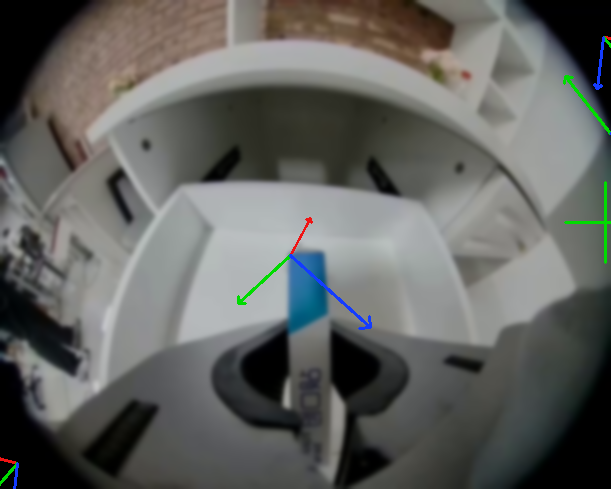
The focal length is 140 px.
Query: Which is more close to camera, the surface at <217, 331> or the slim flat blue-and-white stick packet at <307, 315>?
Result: the slim flat blue-and-white stick packet at <307, 315>
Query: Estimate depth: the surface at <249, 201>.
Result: 17.4 cm
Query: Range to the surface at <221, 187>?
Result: 15.7 cm
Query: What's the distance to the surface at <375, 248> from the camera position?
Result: 21.8 cm
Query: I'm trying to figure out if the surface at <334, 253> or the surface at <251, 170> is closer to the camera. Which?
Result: the surface at <334, 253>
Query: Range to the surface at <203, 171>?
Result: 22.4 cm
